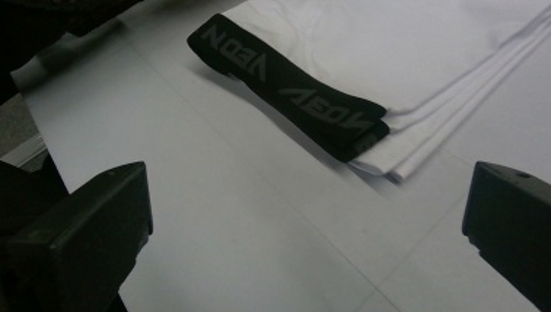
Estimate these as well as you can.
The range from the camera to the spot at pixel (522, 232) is 7.4 cm.
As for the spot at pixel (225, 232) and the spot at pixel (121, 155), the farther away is the spot at pixel (121, 155).
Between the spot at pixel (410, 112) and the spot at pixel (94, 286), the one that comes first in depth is the spot at pixel (94, 286).
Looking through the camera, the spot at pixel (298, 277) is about 17.1 cm away.
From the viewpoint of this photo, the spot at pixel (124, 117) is 25.7 cm away.
